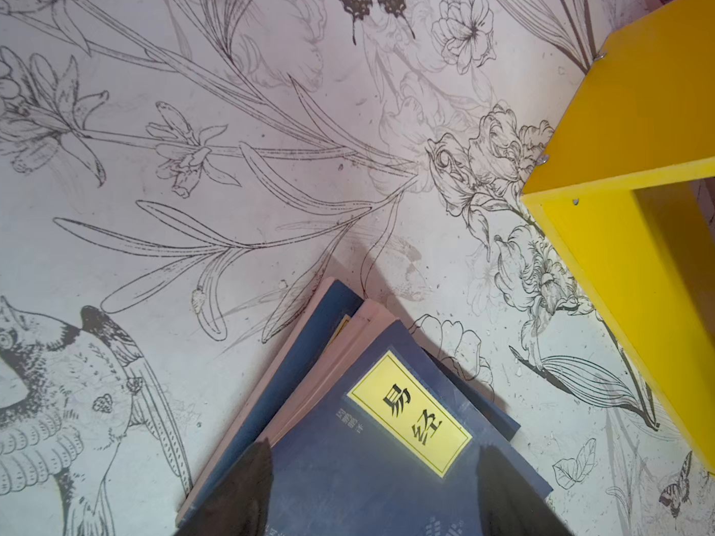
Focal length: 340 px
1. to get to the navy book at (373, 491), which way does the gripper go and how far on each axis
Measure in cm.
right: 0.2 / down: 9.8 / forward: 5.6
